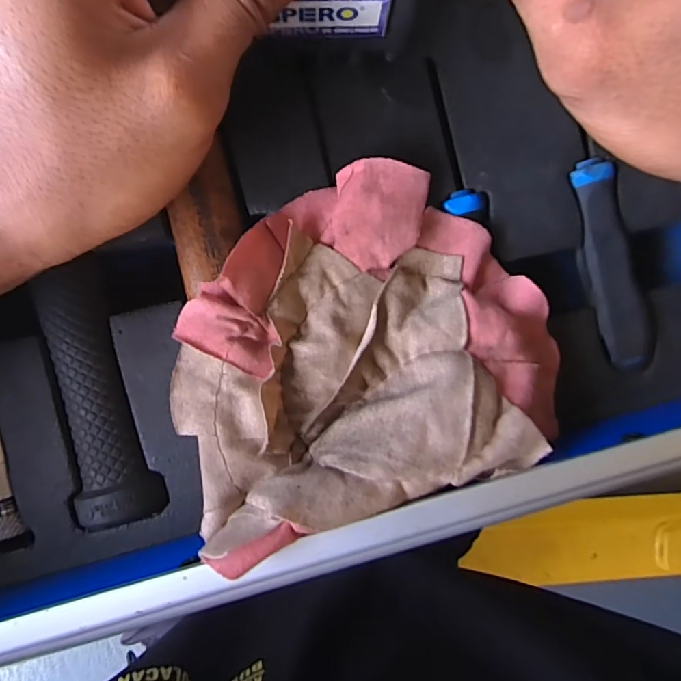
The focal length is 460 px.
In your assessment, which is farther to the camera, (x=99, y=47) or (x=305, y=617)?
(x=305, y=617)

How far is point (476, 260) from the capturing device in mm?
196

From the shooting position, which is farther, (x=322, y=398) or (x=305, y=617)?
(x=305, y=617)

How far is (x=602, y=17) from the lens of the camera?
0.110 m

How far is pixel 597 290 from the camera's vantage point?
212 millimetres

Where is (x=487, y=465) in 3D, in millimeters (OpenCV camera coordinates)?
(55, 47, 173)

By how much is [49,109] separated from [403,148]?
0.433 ft

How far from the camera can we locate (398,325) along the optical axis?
0.629ft

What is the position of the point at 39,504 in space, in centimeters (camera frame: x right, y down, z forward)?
(-12.4, 6.7, 19.1)

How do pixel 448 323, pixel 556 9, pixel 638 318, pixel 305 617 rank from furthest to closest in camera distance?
pixel 305 617 > pixel 638 318 > pixel 448 323 > pixel 556 9

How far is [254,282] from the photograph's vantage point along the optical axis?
17.9 cm

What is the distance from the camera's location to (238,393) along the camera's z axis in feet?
0.610

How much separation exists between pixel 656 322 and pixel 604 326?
25 millimetres

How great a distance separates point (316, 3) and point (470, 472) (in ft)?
0.580

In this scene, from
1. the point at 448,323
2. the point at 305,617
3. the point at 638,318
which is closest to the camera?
the point at 448,323

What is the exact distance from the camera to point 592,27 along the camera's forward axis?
11.1 centimetres

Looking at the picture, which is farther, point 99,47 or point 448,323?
point 448,323

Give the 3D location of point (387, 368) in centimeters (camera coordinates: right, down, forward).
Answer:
(1.9, 1.2, 19.3)

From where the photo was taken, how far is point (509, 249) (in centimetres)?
20.7

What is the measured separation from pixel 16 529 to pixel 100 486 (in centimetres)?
3.9

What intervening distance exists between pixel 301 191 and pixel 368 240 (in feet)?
0.119

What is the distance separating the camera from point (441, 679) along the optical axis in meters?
0.259

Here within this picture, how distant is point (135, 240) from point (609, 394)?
220 millimetres
